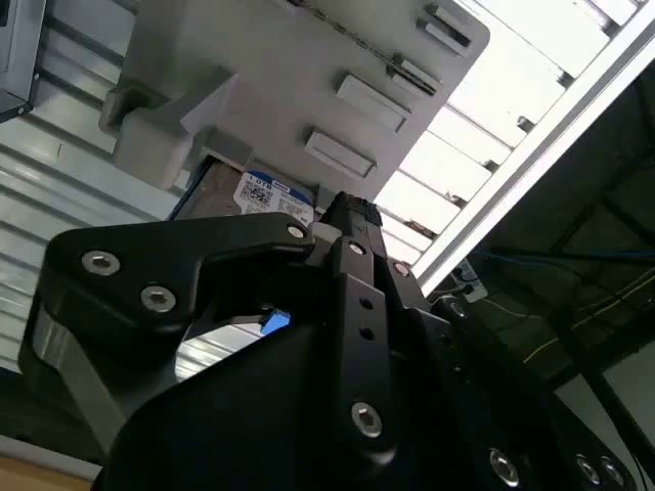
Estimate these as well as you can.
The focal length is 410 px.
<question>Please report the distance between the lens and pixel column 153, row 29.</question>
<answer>I'd say 11.0 in.</answer>
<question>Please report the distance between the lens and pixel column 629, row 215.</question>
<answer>I'd say 48.3 in.</answer>
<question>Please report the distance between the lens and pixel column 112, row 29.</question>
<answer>I'd say 11.3 in.</answer>
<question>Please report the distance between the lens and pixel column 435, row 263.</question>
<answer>I'd say 15.4 in.</answer>
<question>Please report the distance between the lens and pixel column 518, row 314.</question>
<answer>I'd say 58.4 in.</answer>
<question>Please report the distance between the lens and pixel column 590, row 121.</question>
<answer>I'd say 12.3 in.</answer>
